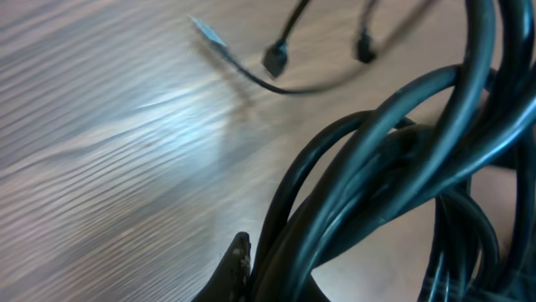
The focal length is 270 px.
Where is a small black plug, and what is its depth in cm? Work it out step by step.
Location: (274, 61)
Edge pixels: (265, 53), (285, 62)
Span in the image = sqrt((285 - 265)^2 + (62 - 53)^2) = 22 px
Physical span: about 2.2 cm
Distance = focal length * physical span / span in the image = 270 * 2.2 / 22 = 27.0 cm
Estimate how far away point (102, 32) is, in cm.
22.3
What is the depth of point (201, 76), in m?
0.247
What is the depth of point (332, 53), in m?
0.301
